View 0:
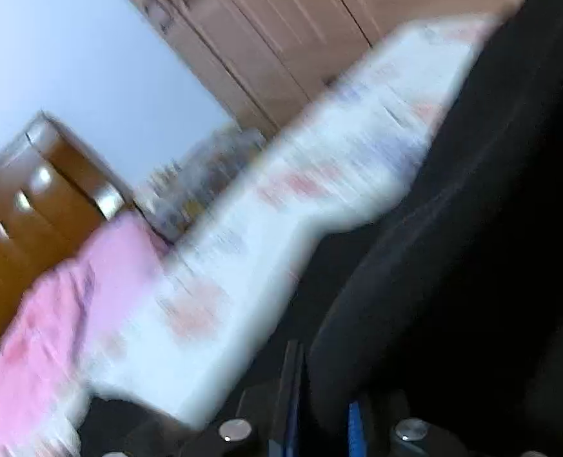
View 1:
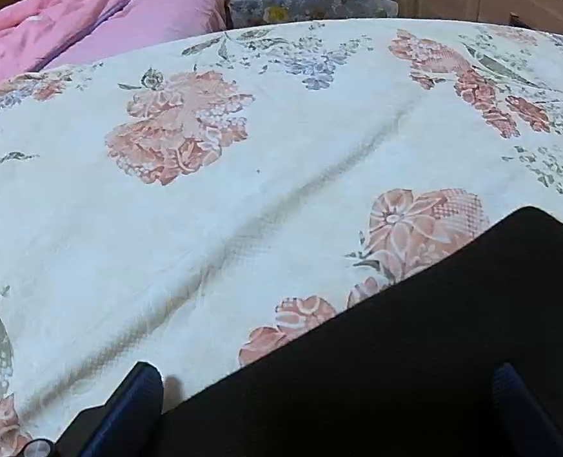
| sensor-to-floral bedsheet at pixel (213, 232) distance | 16.4 cm |
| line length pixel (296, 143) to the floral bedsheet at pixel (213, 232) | 6.6 cm |
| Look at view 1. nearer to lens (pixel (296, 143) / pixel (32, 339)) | pixel (32, 339) |
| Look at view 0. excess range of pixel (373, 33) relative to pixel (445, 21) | 16.2 cm |
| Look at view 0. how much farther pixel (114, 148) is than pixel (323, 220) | 129.9 cm |
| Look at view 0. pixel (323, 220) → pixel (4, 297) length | 165.5 cm |
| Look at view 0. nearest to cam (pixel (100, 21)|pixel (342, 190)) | pixel (342, 190) |
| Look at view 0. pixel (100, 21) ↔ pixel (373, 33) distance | 138.1 cm |
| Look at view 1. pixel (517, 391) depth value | 7.4 cm |
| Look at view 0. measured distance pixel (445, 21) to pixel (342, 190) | 41.9 cm |
